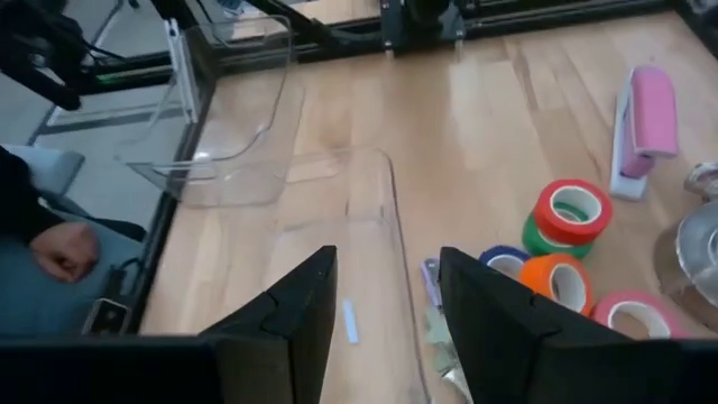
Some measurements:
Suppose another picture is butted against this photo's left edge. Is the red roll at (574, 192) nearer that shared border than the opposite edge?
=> no
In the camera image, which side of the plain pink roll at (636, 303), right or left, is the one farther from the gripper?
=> right
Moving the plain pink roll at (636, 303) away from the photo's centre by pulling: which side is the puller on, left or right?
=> right
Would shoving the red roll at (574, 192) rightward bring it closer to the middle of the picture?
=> no
